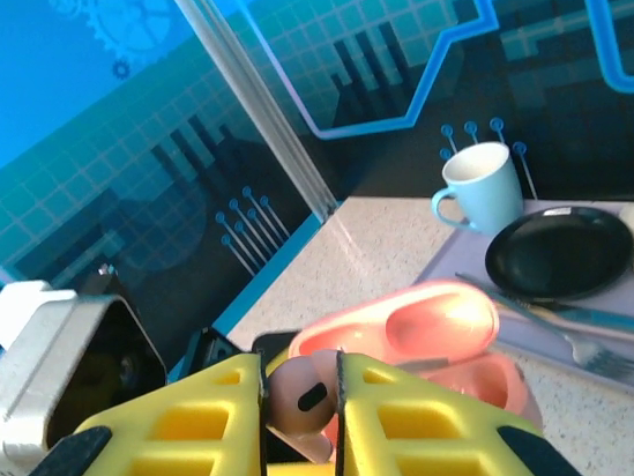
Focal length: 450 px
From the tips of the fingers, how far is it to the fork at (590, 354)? 0.424m
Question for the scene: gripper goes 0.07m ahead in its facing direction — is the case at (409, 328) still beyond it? no
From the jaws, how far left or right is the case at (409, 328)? right: 0.030m
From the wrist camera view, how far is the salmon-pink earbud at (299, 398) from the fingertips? 0.005m
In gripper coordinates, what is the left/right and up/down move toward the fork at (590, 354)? right: 0.267m, down: 0.225m
